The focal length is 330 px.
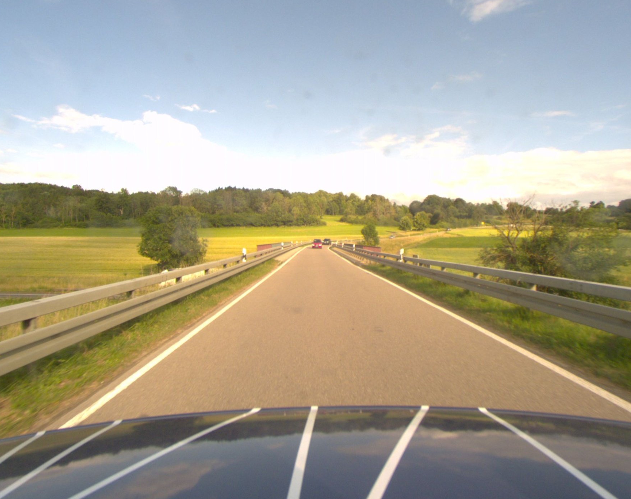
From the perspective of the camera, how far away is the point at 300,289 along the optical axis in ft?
36.9

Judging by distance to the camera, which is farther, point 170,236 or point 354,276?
point 170,236

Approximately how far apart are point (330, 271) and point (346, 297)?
10.9 m

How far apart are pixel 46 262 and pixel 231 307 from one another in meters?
93.0

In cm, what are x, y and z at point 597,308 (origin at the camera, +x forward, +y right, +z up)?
(1579, 1349, -281)

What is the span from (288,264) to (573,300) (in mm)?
15833

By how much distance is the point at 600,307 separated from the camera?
15.7 metres

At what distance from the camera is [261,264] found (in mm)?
16925

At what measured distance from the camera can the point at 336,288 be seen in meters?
14.5

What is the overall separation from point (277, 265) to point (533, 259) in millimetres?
14919

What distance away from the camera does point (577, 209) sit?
16675mm

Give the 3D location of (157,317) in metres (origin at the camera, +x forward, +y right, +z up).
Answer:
(6.54, -3.16, -1.35)

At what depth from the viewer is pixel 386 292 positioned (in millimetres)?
13272

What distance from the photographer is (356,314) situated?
9.08 metres

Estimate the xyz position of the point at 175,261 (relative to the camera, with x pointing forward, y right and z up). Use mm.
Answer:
(56177, -24109, -1953)

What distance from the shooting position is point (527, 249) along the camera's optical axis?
19.8 metres

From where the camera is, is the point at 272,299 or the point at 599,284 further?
the point at 599,284

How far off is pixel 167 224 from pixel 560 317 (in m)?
58.8

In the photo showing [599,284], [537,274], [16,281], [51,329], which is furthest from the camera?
[16,281]

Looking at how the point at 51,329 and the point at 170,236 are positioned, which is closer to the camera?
the point at 51,329

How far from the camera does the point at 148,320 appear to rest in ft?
18.3

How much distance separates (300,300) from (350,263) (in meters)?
21.9

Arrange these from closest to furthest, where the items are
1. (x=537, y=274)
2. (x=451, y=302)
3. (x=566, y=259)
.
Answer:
(x=451, y=302) < (x=566, y=259) < (x=537, y=274)
